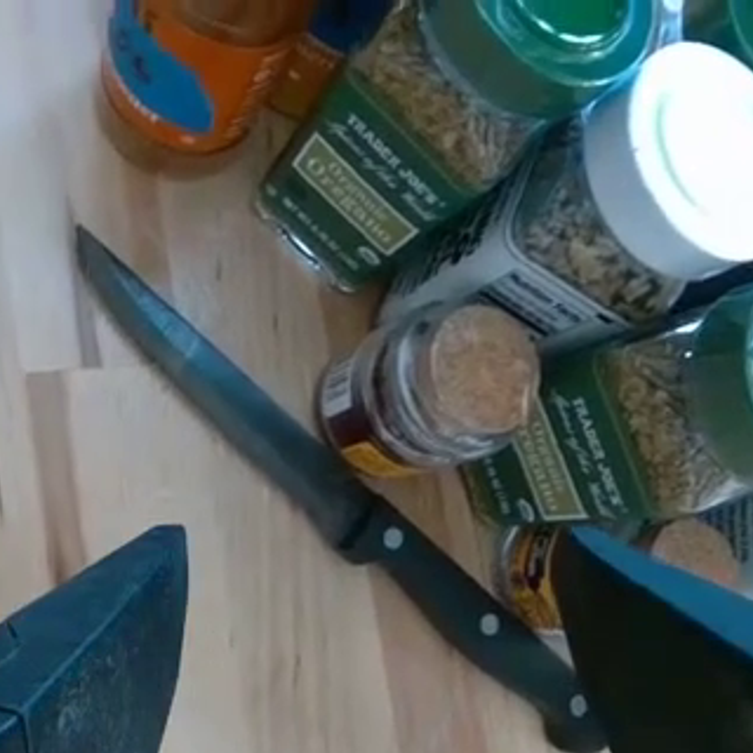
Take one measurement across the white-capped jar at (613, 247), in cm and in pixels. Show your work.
Physical span: about 4.3 cm
Opposite edges: (535, 156), (665, 309)
Span in the image = sqrt((665 - 535)^2 + (309 - 156)^2) = 201 px
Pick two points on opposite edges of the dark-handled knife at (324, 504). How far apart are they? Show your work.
Physical span: about 1.7 cm
Opposite edges: (310, 521), (351, 476)
Span in the image = sqrt((351 - 310)^2 + (521 - 476)^2) = 61 px
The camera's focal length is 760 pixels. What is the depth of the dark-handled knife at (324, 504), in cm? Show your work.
Distance from the camera = focal length * physical span / span in the image = 760 * 1.7 / 61 = 21.2 cm
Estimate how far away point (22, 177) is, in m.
0.20
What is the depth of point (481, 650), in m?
0.22
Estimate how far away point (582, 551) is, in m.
0.10
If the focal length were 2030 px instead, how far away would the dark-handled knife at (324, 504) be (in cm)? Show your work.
Distance from the camera = focal length * physical span / span in the image = 2030 * 1.7 / 61 = 56.6 cm
